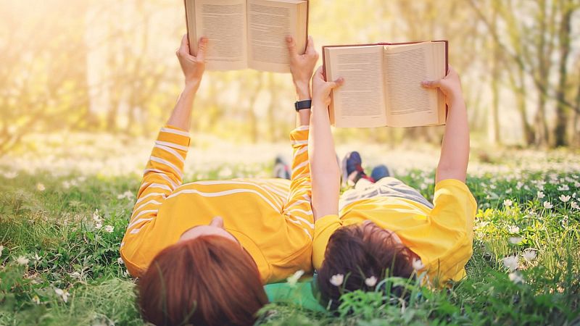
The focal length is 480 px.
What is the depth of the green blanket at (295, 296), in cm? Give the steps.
Edge pixels: (267, 296), (325, 308)
Physical size: about 26.1 cm
Size in pixels = sqrt((325 - 267)^2 + (308 - 296)^2) = 59 px
Depth = focal length * physical size / size in pixels = 480 * 26.1 / 59 = 212.3 cm
